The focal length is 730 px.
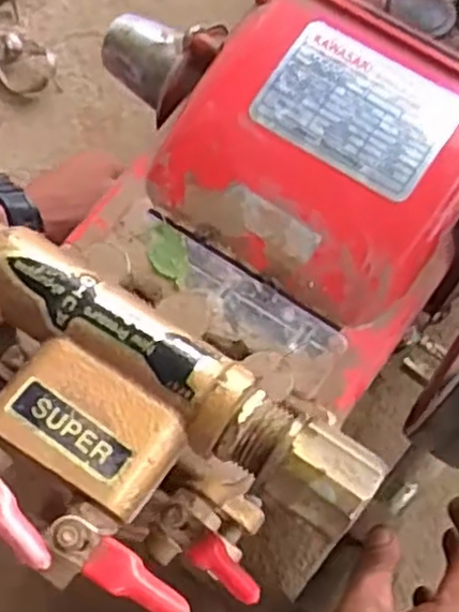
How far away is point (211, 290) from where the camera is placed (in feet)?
1.084

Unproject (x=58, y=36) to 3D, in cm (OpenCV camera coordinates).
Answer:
(-15.3, -23.1, 69.6)

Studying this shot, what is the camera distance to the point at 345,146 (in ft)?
1.112

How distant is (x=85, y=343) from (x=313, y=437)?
0.081 metres

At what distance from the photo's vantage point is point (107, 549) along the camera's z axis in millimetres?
207

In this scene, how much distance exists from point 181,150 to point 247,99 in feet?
0.120

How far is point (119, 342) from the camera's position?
239mm

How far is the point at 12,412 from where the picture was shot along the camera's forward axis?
230 mm

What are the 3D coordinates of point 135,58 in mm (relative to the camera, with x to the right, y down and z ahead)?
(-49, -122, 400)

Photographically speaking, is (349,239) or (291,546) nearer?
(349,239)

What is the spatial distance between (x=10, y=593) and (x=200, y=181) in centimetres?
31.7

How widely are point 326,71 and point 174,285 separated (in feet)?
0.384

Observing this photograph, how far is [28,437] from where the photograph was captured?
22.6cm

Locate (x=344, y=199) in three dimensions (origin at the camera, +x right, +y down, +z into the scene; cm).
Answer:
(4.9, -4.4, 33.3)

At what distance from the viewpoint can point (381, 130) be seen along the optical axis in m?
0.339

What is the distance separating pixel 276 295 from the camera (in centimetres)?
33.0

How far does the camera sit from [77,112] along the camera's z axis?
654 millimetres

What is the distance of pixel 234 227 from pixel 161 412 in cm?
12.9

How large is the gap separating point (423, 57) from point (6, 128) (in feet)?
1.323

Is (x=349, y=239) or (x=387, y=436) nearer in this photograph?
(x=349, y=239)
